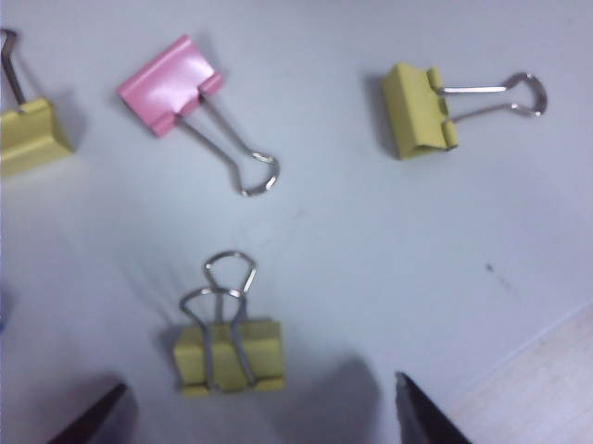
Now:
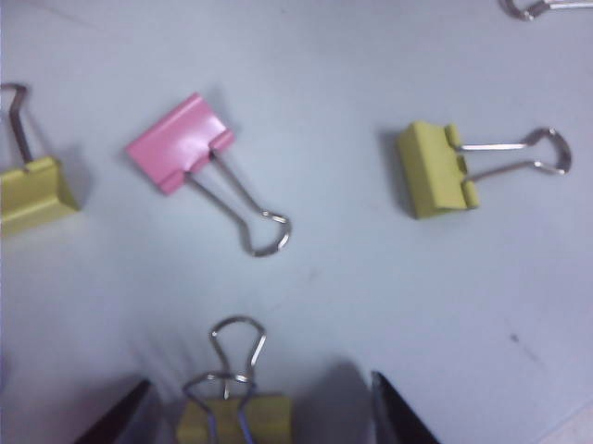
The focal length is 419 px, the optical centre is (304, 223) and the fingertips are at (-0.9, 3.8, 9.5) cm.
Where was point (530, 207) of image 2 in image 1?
[507, 146]
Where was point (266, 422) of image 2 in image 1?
[257, 340]
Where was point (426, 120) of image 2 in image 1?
[409, 62]
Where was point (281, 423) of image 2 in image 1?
[271, 342]
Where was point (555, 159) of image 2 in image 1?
[532, 102]
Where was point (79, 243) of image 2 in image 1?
[75, 182]
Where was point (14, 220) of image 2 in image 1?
[11, 159]
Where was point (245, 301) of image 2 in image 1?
[236, 237]
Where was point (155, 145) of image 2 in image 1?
[145, 87]
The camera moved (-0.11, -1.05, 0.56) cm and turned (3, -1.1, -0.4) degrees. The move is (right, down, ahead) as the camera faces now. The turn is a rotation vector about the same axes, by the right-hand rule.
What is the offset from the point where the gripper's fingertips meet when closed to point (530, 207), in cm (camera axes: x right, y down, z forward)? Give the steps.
In image 1: (507, 146)
Lens distortion: small
Corrected for the turn = (507, 146) rotated by (-3, 1.1, 0.4) degrees = (516, 169)
Disparity in y = 169 - 207 = -38 px
Pixels from centre = 169 - 223 = -54 px
Depth = (focal length * move down - pixels from centre * move ahead) / disparity = (419 * (-1.05) - (-54) * 0.56) / (-38) = (-439.95 - (-30.24)) / (-38) = -409.71 / (-38) = 10.8 cm
Right of the camera = (x - centre x) * depth / focal length = (530 - 304) * 10.8 / 419 = 5.8 cm
Down from the camera = (y - centre y) * depth / focal length = (207 - 223) * 10.8 / 419 = -0.4 cm
Offset = (right, down, depth) - fingertips = (5.8, -0.4, 10.8) - (-0.9, 3.8, 9.5) = (6.7, -4.2, 1.3) cm
If I closed now, would that point be between the fingertips? no
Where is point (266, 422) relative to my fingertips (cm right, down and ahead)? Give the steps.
In image 1: (257, 340)
Lens distortion: small
Corrected for the turn = (257, 340) rotated by (-3, 1.1, 0.4) degrees = (264, 363)
Disparity in y = 363 - 422 = -59 px
Pixels from centre = 363 - 223 = 140 px
Depth = (focal length * move down - pixels from centre * move ahead) / disparity = (419 * (-1.05) - 140 * 0.56) / (-59) = (-439.95 - 78.4) / (-59) = -518.35 / (-59) = 8.8 cm
Right of the camera = (x - centre x) * depth / focal length = (266 - 304) * 8.8 / 419 = -0.8 cm
Down from the camera = (y - centre y) * depth / focal length = (422 - 223) * 8.8 / 419 = 4.2 cm
Offset = (right, down, depth) - fingertips = (-0.8, 4.2, 8.8) - (-0.9, 3.8, 9.5) = (0.1, 0.4, -0.7) cm
If I closed now, would that point be between the fingertips? yes
